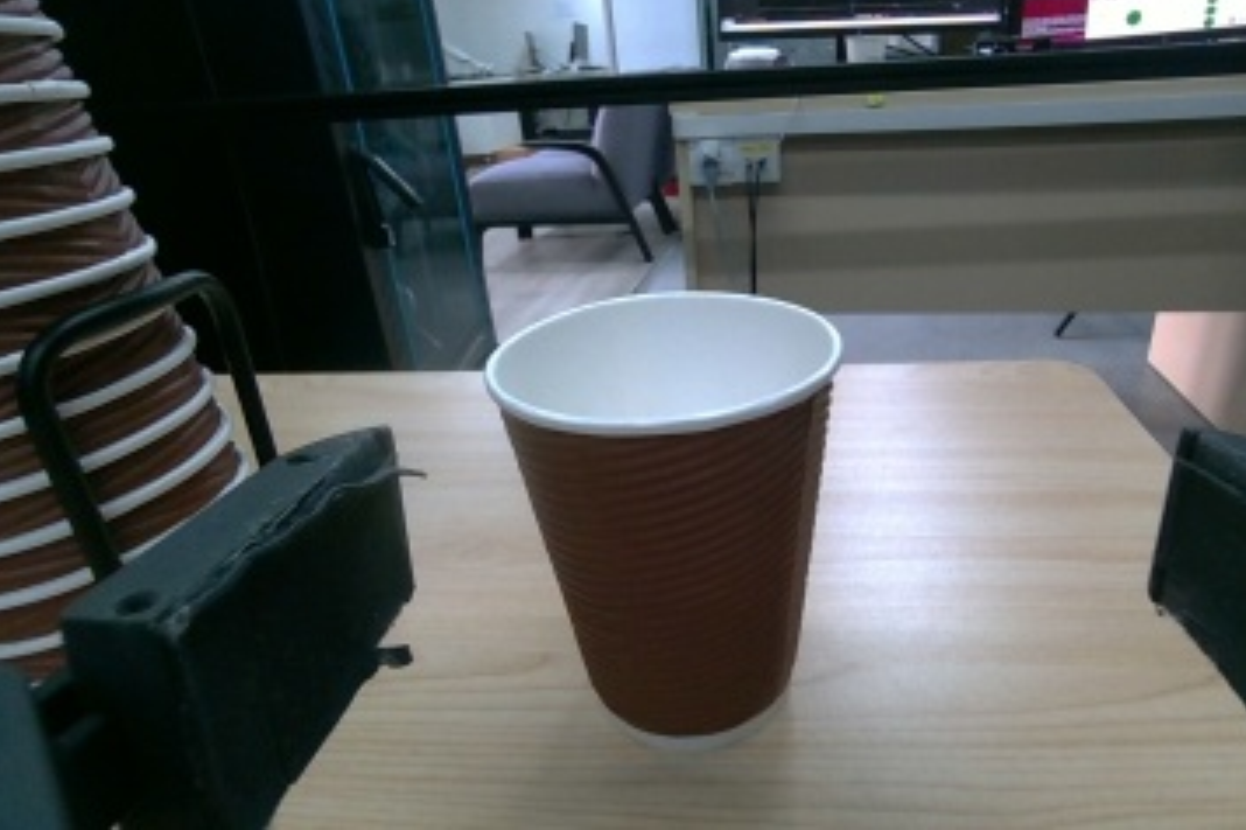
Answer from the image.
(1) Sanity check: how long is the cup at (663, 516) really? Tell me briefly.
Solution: 121 millimetres or so.
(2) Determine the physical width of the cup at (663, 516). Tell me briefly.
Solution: Looks like 69 millimetres.
